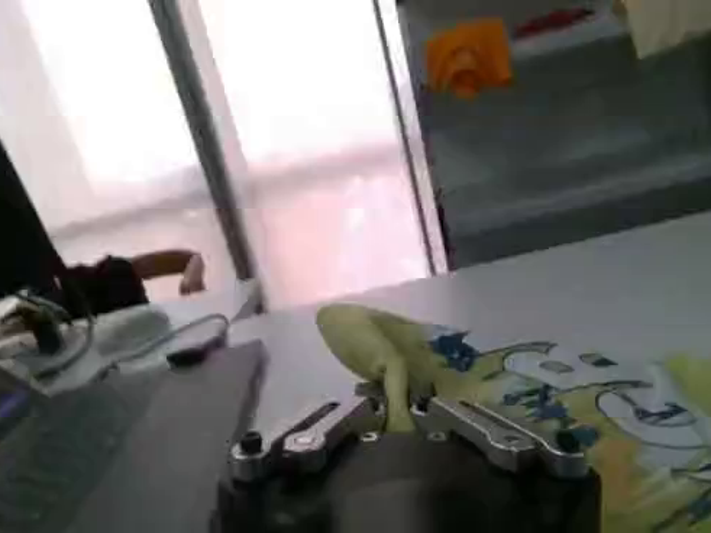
The camera is separated from point (87, 374) by 61.1 centimetres.
Along the camera's viewing axis, the green T-shirt near (595, 422) is 28.8 centimetres out.
From the viewpoint of this photo, point (187, 280) is 135.5 centimetres away.
As for point (674, 433) and point (18, 319), the farther away is point (18, 319).
The Euclidean distance from the green T-shirt near (595, 422) to point (87, 374) measures 58.8 centimetres.
The straight-line distance between point (187, 280) and point (126, 115) is 77.0 centimetres.
The camera sees point (497, 74) at a depth of 104.3 centimetres.
